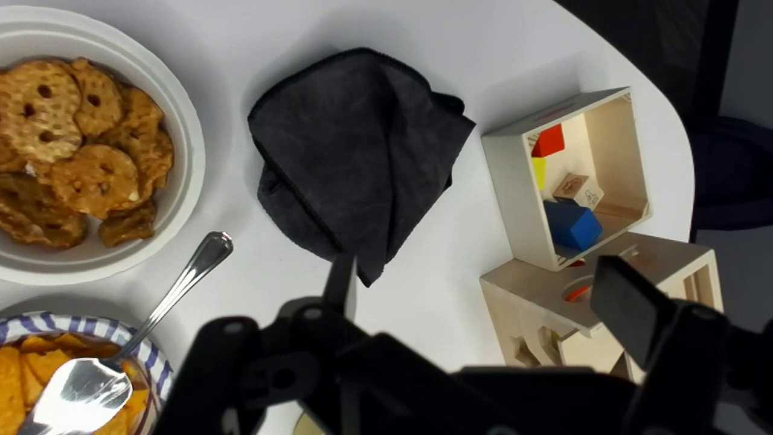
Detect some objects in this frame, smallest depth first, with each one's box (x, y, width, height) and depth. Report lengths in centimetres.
1. white bowl: [0, 6, 205, 279], 23.9 cm
2. brown cracker: [0, 60, 82, 102], 25.7 cm
3. brown cracker: [71, 58, 53, 79], 27.0 cm
4. brown cracker: [48, 145, 92, 74], 27.7 cm
5. orange chip: [0, 346, 25, 89], 28.5 cm
6. orange chip: [21, 358, 22, 50], 29.0 cm
7. orange chip: [24, 349, 47, 36], 29.3 cm
8. metal spoon: [18, 232, 215, 203], 29.7 cm
9. orange chip: [19, 335, 39, 18], 29.7 cm
10. blue checkered bowl: [0, 312, 173, 123], 30.3 cm
11. orange chip: [123, 389, 26, 39], 31.5 cm
12. black cloth: [248, 48, 227, 238], 34.4 cm
13. wooden box: [480, 233, 243, 149], 37.0 cm
14. blue wooden block: [544, 201, 58, 50], 40.3 cm
15. red wooden block: [531, 124, 34, 33], 41.3 cm
16. yellow wooden block: [531, 157, 16, 33], 41.5 cm
17. natural wooden block: [553, 173, 51, 37], 44.0 cm
18. wooden box: [482, 88, 170, 183], 45.4 cm
19. black cloth: [687, 117, 86, 113], 136.7 cm

